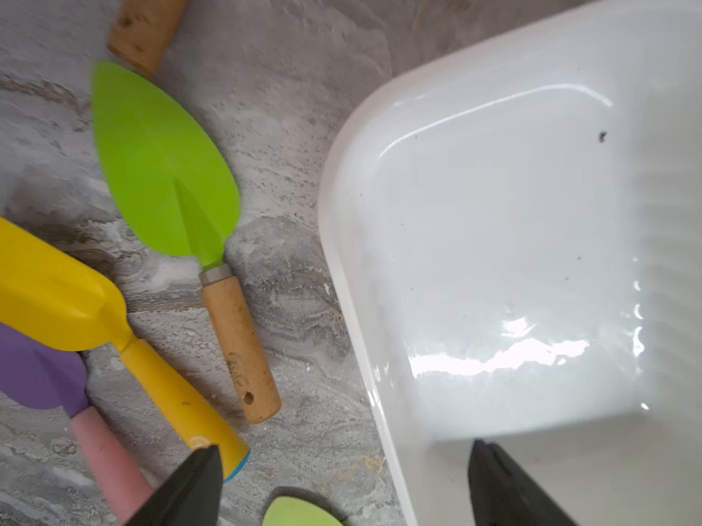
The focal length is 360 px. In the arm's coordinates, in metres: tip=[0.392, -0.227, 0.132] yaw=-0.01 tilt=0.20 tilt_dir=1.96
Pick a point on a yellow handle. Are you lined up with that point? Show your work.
Yellow handle: pixel (186, 409)
Going straight down, the gripper lands at: (356, 343)
Gap right in the image ≈ -0.108 m
Gap up in the image ≈ -0.072 m
Image right, in the arm's axes = (cos(yaw), sin(yaw)) = (cos(-0.01), sin(-0.01)) = (1.000, -0.010)
Image up, in the arm's axes = (-sin(yaw), cos(yaw)) = (0.010, 1.000)
Move = gap right × image right + gap up × image up = -0.108 × (1.000, -0.010) + (-0.072) × (0.010, 1.000) = (-0.109, -0.071) m
Target = tip + move = (0.392, -0.227) + (-0.109, -0.071) = (0.283, -0.298) m
Length of the move = √((-0.109)² + (-0.071)²) = 0.130 m
Lined up (within 0.02 m)? 0.130 ≥ 0.02, so no
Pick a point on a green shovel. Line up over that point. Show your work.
Green shovel: pixel (165, 167)
Going straight down, the gripper lands at: (356, 343)
Gap right in the image ≈ -0.108 m
Gap up in the image ≈ 0.065 m
Image right, in the arm's axes = (cos(yaw), sin(yaw)) = (cos(-0.01), sin(-0.01)) = (1.000, -0.010)
Image up, in the arm's axes = (-sin(yaw), cos(yaw)) = (0.010, 1.000)
Move = gap right × image right + gap up × image up = -0.108 × (1.000, -0.010) + 0.065 × (0.010, 1.000) = (-0.107, 0.066) m
Target = tip + move = (0.392, -0.227) + (-0.107, 0.066) = (0.285, -0.161) m
Length of the move = √((-0.107)² + 0.066²) = 0.126 m
Lined up before moving (within 0.02 m)? 0.126 ≥ 0.02, so no
